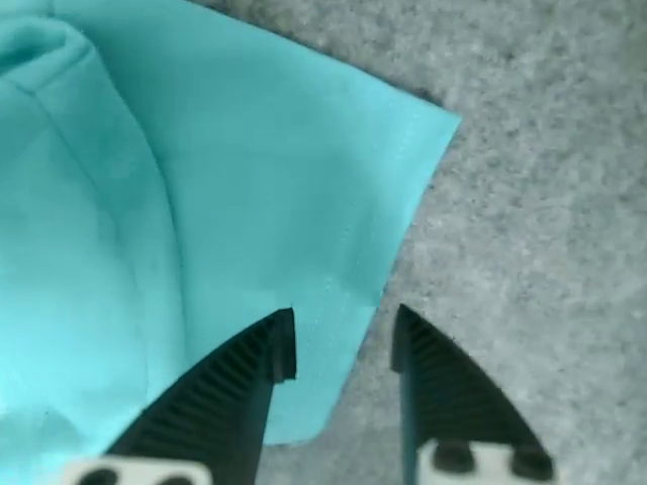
- extra camera distance pixel (161, 379) compared to pixel (577, 74): 21 mm
- extra camera distance the teal shirt seen at (201, 201) compared to pixel (91, 66): 24 mm
- extra camera distance pixel (366, 355) compared to pixel (613, 66): 31 mm
- camera range to pixel (265, 113): 117 mm
- distance from camera to pixel (203, 72): 114 mm
